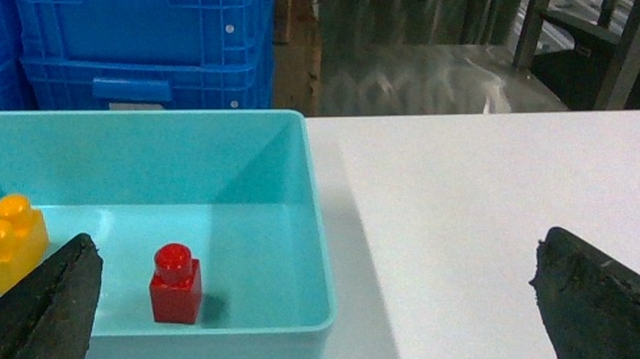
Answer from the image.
Fingertips: closer than 10 cm to the red block? Answer: nope
From the tips of the fingers, how far forward along the approach axis is the blue box at [218, 183]? Answer in centimetres. Answer: 32.4 cm
Does the end effector need a leftward or rightward shift to align with the blue box at [218, 183]? Answer: left
